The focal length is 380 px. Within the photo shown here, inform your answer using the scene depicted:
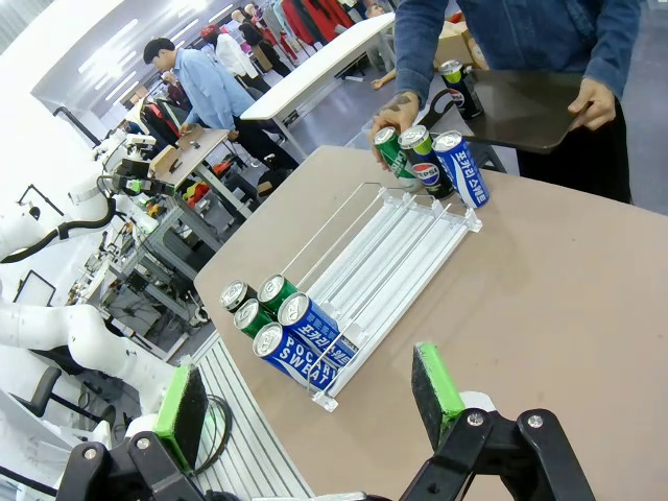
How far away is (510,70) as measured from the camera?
2.502 feet

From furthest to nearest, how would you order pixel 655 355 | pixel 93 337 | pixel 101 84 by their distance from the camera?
pixel 101 84, pixel 93 337, pixel 655 355

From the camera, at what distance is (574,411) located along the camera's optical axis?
1.113 feet

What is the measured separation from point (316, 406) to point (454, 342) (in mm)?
232

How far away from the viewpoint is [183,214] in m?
2.533

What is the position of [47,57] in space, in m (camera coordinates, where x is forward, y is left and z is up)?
(2.719, 3.011, 2.107)

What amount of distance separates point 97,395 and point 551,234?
3.579 m

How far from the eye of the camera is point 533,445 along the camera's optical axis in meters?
0.082

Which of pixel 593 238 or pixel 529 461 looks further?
pixel 593 238

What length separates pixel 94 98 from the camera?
147.20 inches

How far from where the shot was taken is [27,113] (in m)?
2.593

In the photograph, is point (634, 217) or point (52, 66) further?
point (52, 66)

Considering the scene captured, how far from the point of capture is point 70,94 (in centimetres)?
341.4

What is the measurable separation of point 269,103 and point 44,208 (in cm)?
183.7

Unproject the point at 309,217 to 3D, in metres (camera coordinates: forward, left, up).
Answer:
(0.929, 0.062, 0.102)

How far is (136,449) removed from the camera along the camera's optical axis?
82mm

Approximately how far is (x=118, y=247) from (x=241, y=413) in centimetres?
233.8

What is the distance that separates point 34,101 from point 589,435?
14.702 feet

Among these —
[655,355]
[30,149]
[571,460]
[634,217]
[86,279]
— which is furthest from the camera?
[30,149]

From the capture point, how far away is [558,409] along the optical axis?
13.88 inches

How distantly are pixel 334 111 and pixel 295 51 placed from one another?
48.40 inches

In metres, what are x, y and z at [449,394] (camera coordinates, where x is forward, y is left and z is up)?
(0.108, -0.035, -0.042)

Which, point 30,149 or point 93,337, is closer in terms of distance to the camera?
point 93,337
